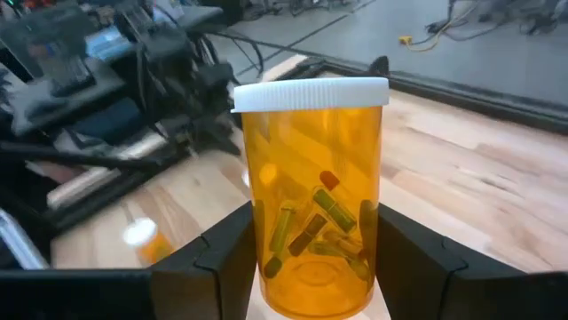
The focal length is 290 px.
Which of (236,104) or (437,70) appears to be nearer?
(236,104)

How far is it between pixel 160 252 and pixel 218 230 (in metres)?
0.399

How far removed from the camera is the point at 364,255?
3.36 inches

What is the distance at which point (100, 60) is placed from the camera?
0.978 m

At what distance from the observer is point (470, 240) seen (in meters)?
0.346

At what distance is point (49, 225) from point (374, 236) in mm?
653

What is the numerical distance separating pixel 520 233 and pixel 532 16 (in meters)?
2.888

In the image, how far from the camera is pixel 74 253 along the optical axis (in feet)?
1.656

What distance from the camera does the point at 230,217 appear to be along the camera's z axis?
0.291 ft

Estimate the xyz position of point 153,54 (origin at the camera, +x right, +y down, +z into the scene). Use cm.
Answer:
(-19.8, -16.2, 42.8)

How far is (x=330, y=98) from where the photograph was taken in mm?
73

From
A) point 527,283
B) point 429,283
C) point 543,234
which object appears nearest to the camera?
point 527,283

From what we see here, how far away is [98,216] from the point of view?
566mm

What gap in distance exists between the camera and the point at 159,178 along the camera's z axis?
23.99 inches

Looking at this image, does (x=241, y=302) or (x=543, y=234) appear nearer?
(x=241, y=302)

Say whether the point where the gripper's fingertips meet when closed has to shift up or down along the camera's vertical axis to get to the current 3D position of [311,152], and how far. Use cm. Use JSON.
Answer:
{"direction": "up", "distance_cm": 2.1}

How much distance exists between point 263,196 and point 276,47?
3.557m

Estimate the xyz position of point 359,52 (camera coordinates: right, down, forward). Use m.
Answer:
(0.730, -1.087, 2.822)

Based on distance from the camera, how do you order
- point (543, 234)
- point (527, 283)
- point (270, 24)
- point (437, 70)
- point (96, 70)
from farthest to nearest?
point (270, 24), point (437, 70), point (96, 70), point (543, 234), point (527, 283)

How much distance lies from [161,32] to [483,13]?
122.22 inches

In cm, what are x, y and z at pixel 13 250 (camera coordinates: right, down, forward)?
(-44.5, 14.2, 46.8)

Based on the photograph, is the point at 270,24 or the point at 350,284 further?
the point at 270,24

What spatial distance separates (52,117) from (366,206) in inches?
44.36

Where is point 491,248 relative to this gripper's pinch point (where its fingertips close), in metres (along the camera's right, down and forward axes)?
(0.230, 0.081, 0.225)

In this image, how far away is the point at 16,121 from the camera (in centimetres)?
90.0

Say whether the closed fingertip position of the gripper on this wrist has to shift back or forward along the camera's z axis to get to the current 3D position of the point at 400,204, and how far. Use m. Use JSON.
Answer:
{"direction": "forward", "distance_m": 0.300}

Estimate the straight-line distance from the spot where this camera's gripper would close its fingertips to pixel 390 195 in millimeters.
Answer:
348
